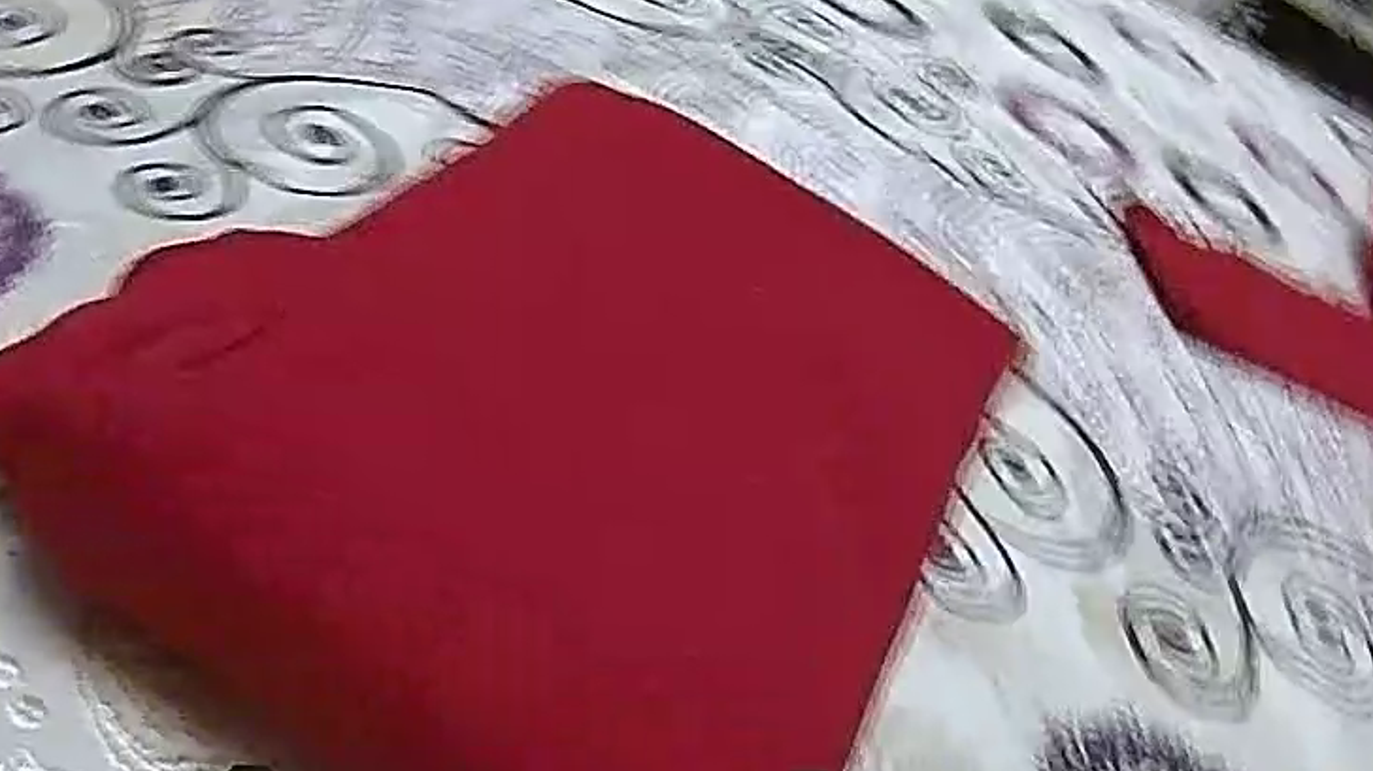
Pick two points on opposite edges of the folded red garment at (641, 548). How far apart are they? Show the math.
Physical size ≈ 14.6 cm
Endpoints: (227, 235), (865, 717)
Size in the image = √((865 - 227)² + (717 - 235)²) = 800 px
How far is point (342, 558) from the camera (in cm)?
20.2
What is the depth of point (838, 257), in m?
0.31
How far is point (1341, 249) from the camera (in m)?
0.55
